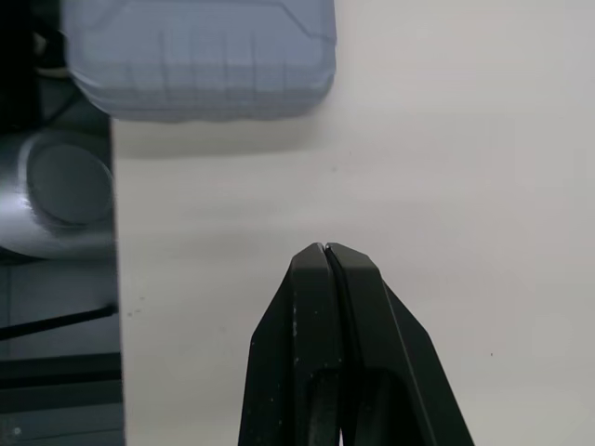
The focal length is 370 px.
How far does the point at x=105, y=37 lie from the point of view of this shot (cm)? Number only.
14.8

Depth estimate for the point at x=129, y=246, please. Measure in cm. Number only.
19.1

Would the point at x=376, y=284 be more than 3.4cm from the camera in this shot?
Yes

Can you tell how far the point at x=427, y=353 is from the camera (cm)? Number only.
6.2

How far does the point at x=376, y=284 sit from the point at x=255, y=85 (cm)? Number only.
13.5

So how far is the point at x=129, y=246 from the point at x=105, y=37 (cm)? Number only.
9.9

